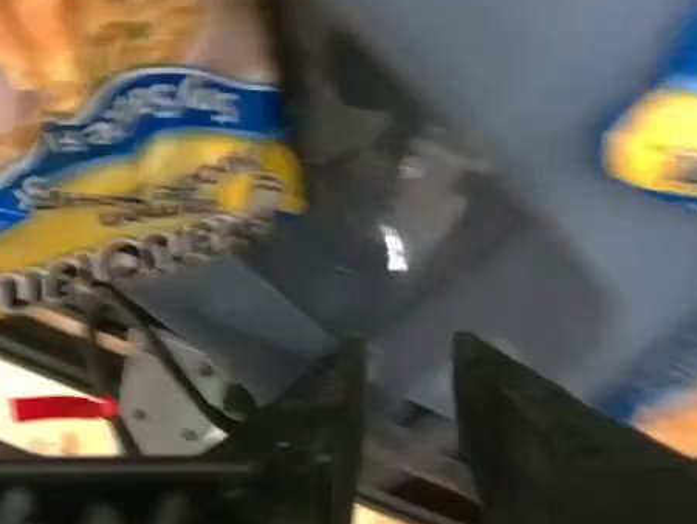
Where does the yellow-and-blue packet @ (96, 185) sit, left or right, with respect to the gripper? Hmm, left.
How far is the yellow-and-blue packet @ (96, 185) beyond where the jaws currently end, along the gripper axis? It's 1.1 in.
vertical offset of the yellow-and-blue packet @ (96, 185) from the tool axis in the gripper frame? You'd move 1.2 in up.
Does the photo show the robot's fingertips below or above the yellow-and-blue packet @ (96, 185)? In the photo, the robot's fingertips are below the yellow-and-blue packet @ (96, 185).
